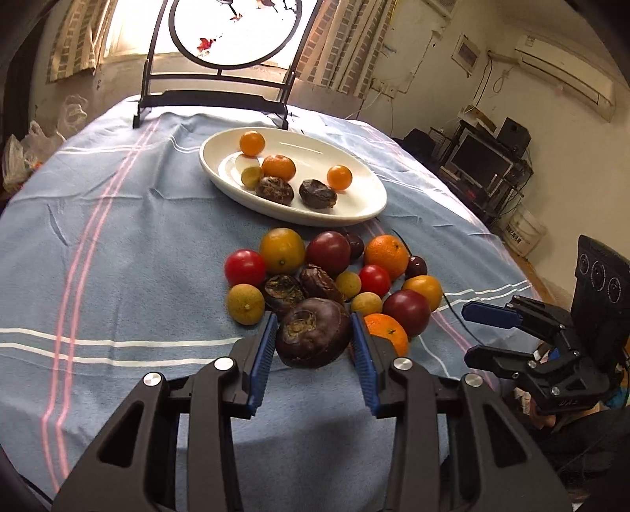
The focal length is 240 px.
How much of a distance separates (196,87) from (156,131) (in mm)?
865

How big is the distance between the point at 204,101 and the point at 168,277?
0.48m

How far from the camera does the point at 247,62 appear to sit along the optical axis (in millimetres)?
406

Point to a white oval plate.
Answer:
[354,215]

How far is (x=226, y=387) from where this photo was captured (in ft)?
0.23

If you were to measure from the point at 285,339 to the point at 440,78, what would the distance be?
1.88 metres

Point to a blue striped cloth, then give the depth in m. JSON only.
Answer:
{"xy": [118, 256], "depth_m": 0.155}

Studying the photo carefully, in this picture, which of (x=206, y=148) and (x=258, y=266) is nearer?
(x=258, y=266)

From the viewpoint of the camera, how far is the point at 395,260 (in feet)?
0.71

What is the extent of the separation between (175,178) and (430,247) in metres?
0.35

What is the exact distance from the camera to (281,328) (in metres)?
0.11

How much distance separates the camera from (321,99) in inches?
44.60

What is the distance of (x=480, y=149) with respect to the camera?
1247mm

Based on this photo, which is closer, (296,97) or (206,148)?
(206,148)

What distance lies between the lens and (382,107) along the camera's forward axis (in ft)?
4.13

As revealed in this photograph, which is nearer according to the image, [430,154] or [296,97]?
[296,97]

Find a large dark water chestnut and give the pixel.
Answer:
(313, 339)

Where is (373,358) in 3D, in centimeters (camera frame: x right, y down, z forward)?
(2.3, 3.7, 8.3)

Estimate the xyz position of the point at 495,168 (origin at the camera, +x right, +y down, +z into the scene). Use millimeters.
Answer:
(1187, -584, 1153)

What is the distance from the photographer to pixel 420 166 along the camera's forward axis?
63.8 centimetres
